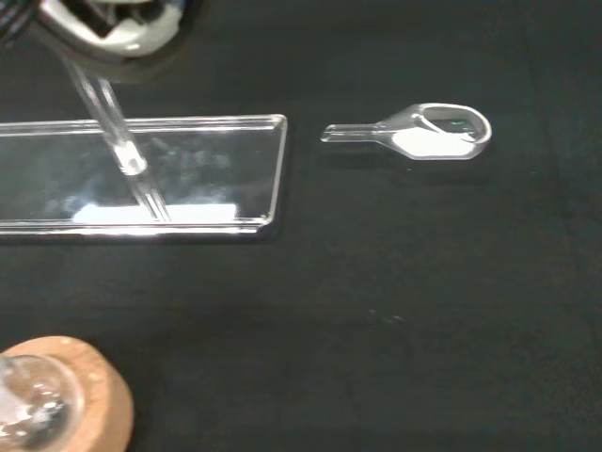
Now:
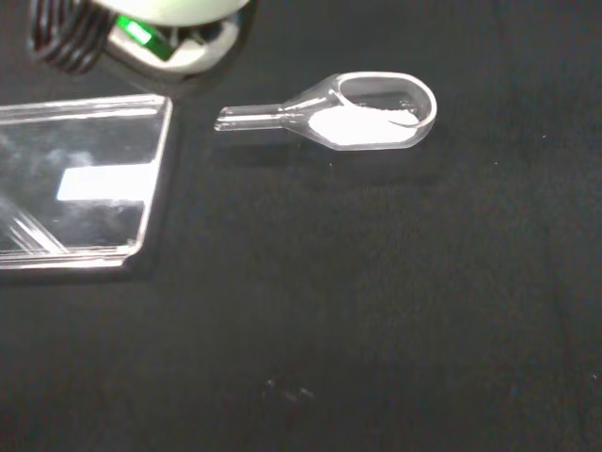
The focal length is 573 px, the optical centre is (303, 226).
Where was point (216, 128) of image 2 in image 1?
[323, 140]
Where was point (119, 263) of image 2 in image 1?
[256, 230]
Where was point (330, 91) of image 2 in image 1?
[414, 115]
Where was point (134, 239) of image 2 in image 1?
[266, 214]
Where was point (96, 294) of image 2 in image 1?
[240, 250]
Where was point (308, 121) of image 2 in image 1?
[392, 138]
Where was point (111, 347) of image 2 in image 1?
[254, 286]
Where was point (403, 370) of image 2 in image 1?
[468, 305]
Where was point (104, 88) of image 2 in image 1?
[233, 108]
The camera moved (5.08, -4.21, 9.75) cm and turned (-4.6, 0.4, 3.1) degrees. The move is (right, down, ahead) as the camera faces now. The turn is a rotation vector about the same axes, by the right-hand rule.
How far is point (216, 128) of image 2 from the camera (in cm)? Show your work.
In image 1: (323, 140)
Lens distortion: small
With the camera's turn undone = (323, 140) rotated by (4.6, -0.4, -3.1) degrees = (313, 91)
Parallax in x = 313 - 216 = 97 px
Pixels from centre = 313 - 303 = 10 px
Depth = (focal length * move right - pixels from centre * move ahead) / parallax = (573 * 5.08 - 10 * 9.75) / 97 = (2910.84 - 97.5) / 97 = 2813.34 / 97 = 29.0 cm
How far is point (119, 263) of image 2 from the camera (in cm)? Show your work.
In image 1: (256, 230)
Lens distortion: small
With the camera's turn undone = (256, 230) rotated by (4.6, -0.4, -3.1) degrees = (251, 187)
Parallax in x = 251 - 119 = 132 px
Pixels from centre = 251 - 303 = -52 px
Depth = (focal length * move right - pixels from centre * move ahead) / parallax = (573 * 5.08 - (-52) * 9.75) / 132 = (2910.84 - (-507)) / 132 = 3417.84 / 132 = 25.9 cm
